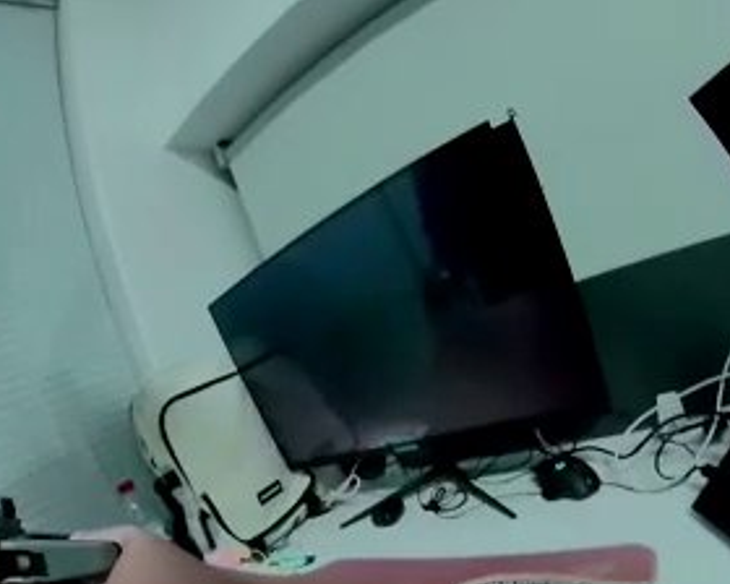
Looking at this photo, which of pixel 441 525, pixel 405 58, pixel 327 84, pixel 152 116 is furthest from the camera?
pixel 152 116

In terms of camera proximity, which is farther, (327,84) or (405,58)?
(327,84)

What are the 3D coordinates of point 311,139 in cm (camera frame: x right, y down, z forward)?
(-13.9, -38.9, 103.7)

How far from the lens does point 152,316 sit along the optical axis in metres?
0.902

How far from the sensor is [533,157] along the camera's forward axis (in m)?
0.749

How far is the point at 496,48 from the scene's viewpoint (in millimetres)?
766

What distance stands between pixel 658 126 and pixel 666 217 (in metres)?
0.171

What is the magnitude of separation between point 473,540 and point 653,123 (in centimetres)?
77.5

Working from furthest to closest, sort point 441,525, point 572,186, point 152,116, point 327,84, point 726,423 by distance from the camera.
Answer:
point 152,116 > point 327,84 > point 572,186 > point 441,525 > point 726,423

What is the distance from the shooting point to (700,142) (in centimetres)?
57.4

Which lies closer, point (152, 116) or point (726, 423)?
point (726, 423)

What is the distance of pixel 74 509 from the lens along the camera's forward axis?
1.981 feet

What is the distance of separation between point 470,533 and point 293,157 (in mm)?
979

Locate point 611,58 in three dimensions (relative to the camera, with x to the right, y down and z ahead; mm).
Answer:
(432, -470, 649)

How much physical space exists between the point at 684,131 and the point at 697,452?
0.574 metres

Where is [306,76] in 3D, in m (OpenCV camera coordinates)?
(-0.159, -0.557, 1.030)

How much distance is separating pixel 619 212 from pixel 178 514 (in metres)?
1.065

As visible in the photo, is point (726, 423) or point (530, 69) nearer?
point (726, 423)

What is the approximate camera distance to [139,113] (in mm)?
1102

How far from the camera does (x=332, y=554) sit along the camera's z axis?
0.527m

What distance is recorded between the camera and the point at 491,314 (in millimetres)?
465

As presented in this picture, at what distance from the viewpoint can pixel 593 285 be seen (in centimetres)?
51.8

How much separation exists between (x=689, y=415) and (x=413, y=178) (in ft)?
1.647
